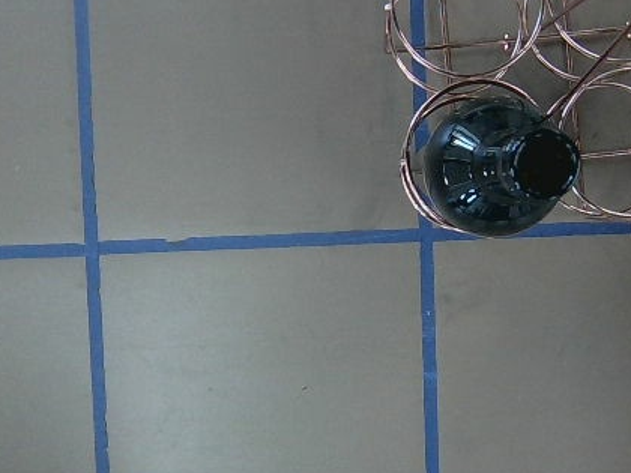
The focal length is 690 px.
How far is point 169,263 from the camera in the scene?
1.713ft

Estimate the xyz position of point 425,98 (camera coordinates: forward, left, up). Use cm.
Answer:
(49.7, -8.0, 10.0)

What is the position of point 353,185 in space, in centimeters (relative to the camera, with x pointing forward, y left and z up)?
(50.5, -2.8, 3.7)

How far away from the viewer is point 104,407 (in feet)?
1.746

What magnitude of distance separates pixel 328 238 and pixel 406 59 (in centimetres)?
14.1

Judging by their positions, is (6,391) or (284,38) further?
(6,391)

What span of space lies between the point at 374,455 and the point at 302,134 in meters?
0.243

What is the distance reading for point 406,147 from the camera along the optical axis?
47.8 cm

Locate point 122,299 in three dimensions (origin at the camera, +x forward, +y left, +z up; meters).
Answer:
(0.527, 0.141, -0.046)

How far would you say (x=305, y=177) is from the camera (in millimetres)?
509

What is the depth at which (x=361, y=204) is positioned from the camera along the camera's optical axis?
19.89 inches

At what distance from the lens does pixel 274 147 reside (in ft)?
1.673

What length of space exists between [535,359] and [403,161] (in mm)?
176

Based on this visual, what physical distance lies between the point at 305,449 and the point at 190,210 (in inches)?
7.70

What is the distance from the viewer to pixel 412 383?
0.507 metres

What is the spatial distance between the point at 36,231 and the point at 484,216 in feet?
1.142

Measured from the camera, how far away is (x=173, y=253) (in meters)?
0.521

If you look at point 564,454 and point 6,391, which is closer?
point 564,454

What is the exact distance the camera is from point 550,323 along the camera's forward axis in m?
0.494

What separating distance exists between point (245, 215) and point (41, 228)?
0.151 m
